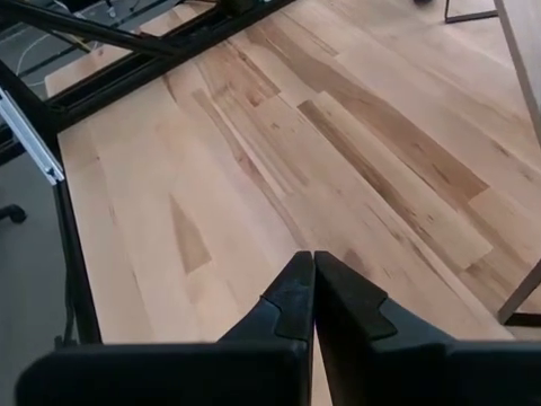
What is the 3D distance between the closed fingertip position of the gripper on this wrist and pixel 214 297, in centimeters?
27.3

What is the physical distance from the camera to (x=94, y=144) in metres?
0.545

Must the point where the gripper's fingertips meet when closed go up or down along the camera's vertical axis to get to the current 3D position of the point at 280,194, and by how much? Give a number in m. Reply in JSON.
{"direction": "up", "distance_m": 0.028}

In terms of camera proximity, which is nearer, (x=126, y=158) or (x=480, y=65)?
(x=480, y=65)

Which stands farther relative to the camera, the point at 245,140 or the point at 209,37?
the point at 209,37

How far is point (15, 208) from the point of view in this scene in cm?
179.8

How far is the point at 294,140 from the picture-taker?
0.446 m

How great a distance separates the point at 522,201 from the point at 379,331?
1.137 ft

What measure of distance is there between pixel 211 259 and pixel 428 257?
0.214 metres

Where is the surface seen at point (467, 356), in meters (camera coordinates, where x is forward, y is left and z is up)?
(0.035, -0.019, -0.015)

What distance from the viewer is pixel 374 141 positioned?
41.2 cm

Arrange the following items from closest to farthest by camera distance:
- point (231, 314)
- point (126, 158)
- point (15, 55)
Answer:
point (231, 314)
point (126, 158)
point (15, 55)

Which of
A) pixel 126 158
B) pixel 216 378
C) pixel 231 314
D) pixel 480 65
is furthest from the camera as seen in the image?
pixel 126 158

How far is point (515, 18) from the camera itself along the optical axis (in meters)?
0.253

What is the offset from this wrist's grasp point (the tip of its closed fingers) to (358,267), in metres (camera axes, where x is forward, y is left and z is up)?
(0.230, -0.069, -0.041)

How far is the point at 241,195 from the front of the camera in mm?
422

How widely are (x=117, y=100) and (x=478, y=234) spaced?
1.778 ft

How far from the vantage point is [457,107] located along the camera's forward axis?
16.04 inches

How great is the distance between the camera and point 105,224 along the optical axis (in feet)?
1.485

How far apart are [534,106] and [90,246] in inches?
17.67

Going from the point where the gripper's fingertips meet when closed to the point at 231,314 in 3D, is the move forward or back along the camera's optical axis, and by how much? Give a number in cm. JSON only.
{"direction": "forward", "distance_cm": 24.0}

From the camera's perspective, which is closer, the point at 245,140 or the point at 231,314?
the point at 231,314

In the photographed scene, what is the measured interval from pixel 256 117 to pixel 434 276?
29.3 cm

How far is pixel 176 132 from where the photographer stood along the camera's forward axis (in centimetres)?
51.1

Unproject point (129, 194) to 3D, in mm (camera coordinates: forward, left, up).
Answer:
(469, 179, 11)

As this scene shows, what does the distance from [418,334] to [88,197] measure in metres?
0.502

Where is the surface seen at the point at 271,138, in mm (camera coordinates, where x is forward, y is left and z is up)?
(458, -1, 81)
